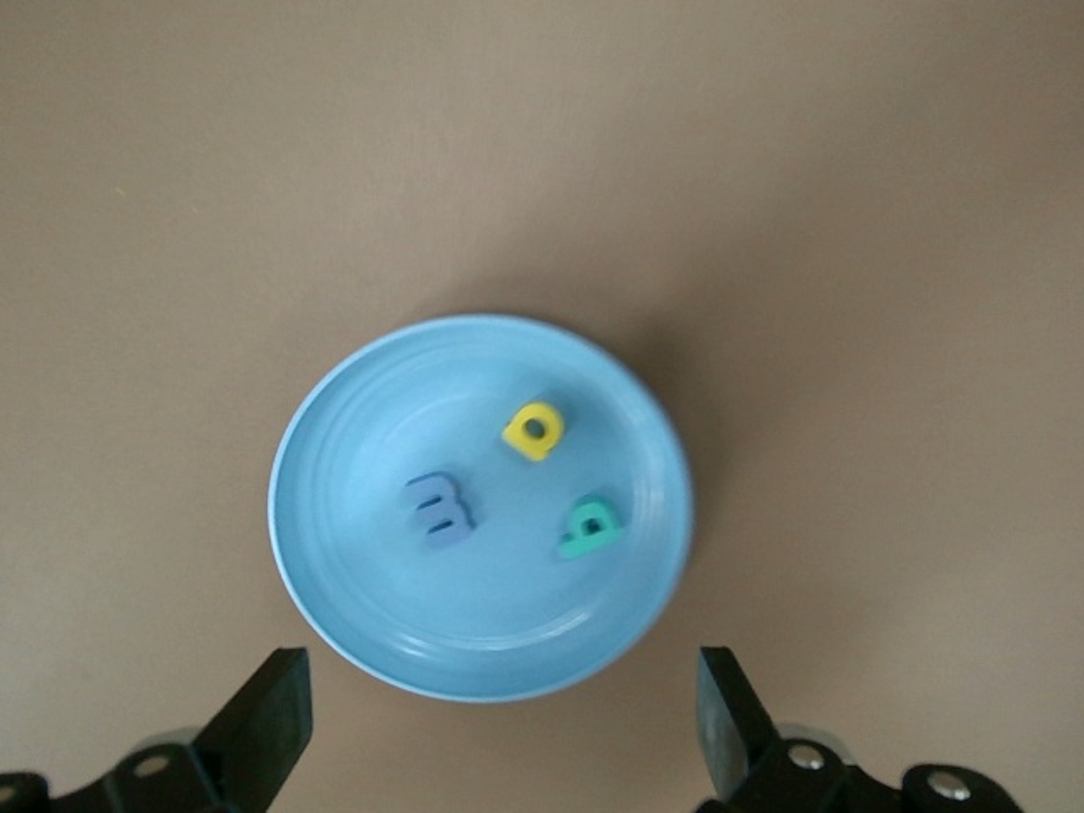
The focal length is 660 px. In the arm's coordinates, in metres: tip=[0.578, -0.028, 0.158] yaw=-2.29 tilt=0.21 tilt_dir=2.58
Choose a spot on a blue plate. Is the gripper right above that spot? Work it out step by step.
Blue plate: pixel (471, 602)
Where the gripper would land: (513, 448)
Error right in the picture ≈ -0.025 m
Error up in the picture ≈ -0.084 m
Picture right, in the arm's axes = (cos(yaw), sin(yaw)) = (cos(-2.29), sin(-2.29)) = (-0.659, -0.752)
Picture up, in the arm's axes = (-sin(yaw), cos(yaw)) = (0.752, -0.659)
Move = error right × picture right + error up × picture up = -0.025 × (-0.659, -0.752) + (-0.084) × (0.752, -0.659) = (-0.047, 0.074) m
Goal = tip + move = (0.578, -0.028) + (-0.047, 0.074) = (0.531, 0.046) m
Distance to move = √((-0.047)² + 0.074²) = 0.088 m
Lined up (within 0.02 m)? 0.088 ≥ 0.02, so no
